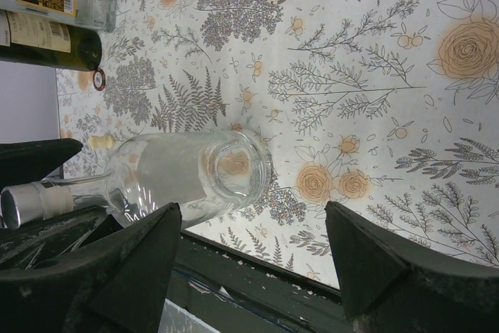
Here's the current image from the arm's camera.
Query: In a depth visualization where nearer surfaces are drawn brighter, which would appear darker, the bottle near column 1, row 35 or the grey cap near column 21, row 206? Return JSON.
Result: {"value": "the bottle"}
Query: A curtain is raised over the photo from its bottom edge. Which of the bottle near column 1, row 35 or the grey cap near column 21, row 206 gets covered first? Return JSON.
Result: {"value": "the grey cap"}
Query: If the photo were a map with north at the top, would the bottle near column 1, row 35 be north of the grey cap near column 21, row 206? Return JSON.
Result: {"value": "yes"}
